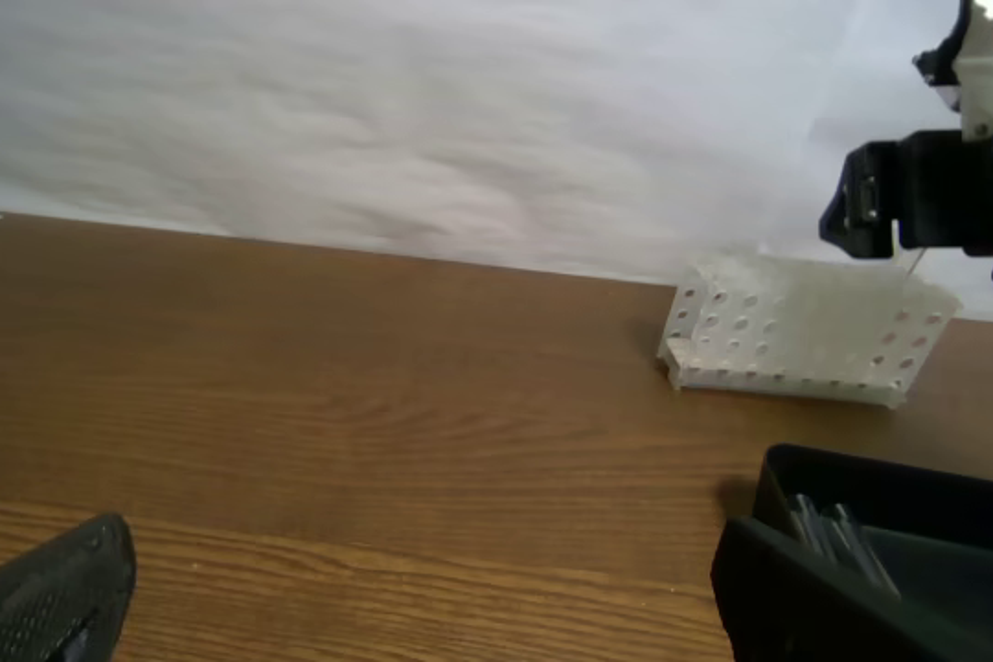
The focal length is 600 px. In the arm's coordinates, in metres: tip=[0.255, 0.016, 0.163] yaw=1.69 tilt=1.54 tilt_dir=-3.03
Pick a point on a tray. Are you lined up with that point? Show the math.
Tray: at (946, 508)
Going straight down, the gripper lands: below the image
Offset right in the image ≈ 0.295 m
Offset up in the image ≈ 0.193 m
Image right, in the arm's axes = (cos(yaw), sin(yaw)) = (cos(1.69), sin(1.69)) = (-0.119, 0.993)
Image up, in the arm's axes = (-sin(yaw), cos(yaw)) = (-0.993, -0.119)
Move = offset right × image right + offset up × image up = 0.295 × (-0.119, 0.993) + 0.193 × (-0.993, -0.119) = (-0.227, 0.270) m
Goal = tip + move = (0.255, 0.016) + (-0.227, 0.270) = (0.028, 0.286) m
Distance to move = √((-0.227)² + 0.270²) = 0.353 m
Lined up (within 0.02 m)? 0.353 ≥ 0.02, so no
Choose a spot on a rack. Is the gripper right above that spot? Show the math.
Rack: at (810, 330)
Going straight down, the gripper lands: below the image
Offset right in the image ≈ 0.277 m
Offset up in the image ≈ 0.332 m
Image right, in the arm's axes = (cos(yaw), sin(yaw)) = (cos(1.69), sin(1.69)) = (-0.119, 0.993)
Image up, in the arm's axes = (-sin(yaw), cos(yaw)) = (-0.993, -0.119)
Move = offset right × image right + offset up × image up = 0.277 × (-0.119, 0.993) + 0.332 × (-0.993, -0.119) = (-0.363, 0.236) m
Goal = tip + move = (0.255, 0.016) + (-0.363, 0.236) = (-0.108, 0.252) m
Distance to move = √((-0.363)² + 0.236²) = 0.433 m
Lined up (within 0.02 m)? 0.433 ≥ 0.02, so no
